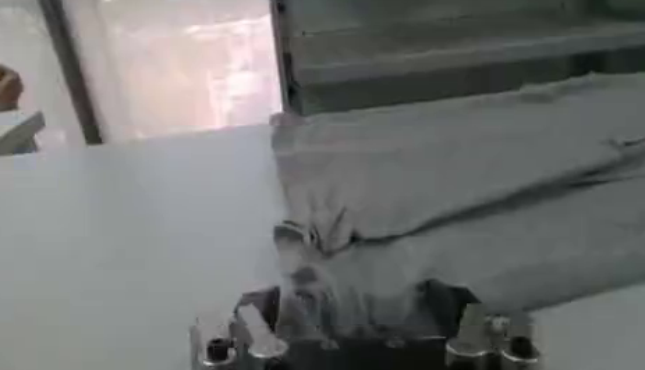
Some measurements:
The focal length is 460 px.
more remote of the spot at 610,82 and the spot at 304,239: The spot at 610,82.
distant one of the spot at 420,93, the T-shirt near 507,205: The spot at 420,93.
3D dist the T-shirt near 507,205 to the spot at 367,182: 9.5cm.
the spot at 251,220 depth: 29.5cm.
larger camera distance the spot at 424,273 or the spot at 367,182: The spot at 367,182.
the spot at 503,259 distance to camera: 23.8cm.
